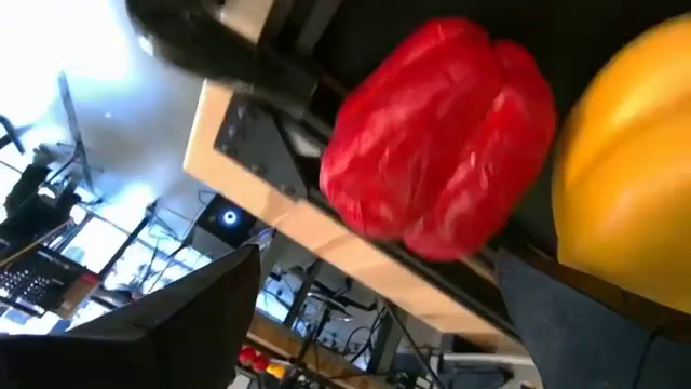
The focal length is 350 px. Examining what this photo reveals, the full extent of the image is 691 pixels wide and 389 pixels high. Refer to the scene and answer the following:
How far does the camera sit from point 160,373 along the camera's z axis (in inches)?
2.31

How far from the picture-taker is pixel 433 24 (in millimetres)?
107

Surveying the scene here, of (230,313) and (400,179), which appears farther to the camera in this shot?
(400,179)

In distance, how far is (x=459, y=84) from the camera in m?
0.096

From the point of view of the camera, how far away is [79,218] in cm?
255.8

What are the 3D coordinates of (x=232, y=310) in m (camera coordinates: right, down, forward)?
(-0.028, 0.027, 0.085)

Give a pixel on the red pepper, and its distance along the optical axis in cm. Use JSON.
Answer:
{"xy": [442, 138], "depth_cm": 10.1}

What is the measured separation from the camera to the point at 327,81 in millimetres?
141

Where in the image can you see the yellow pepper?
(632,162)

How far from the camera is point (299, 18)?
0.120m

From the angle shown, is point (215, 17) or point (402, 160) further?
point (215, 17)

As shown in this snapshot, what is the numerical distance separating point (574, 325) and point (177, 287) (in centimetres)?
8.6

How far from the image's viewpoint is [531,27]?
0.348ft

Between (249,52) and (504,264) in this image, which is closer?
(504,264)

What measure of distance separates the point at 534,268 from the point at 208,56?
0.122 m

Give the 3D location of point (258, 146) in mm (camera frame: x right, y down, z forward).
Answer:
(-45, -26, 175)

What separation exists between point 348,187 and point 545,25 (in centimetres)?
7.7

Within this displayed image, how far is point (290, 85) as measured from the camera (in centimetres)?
13.0
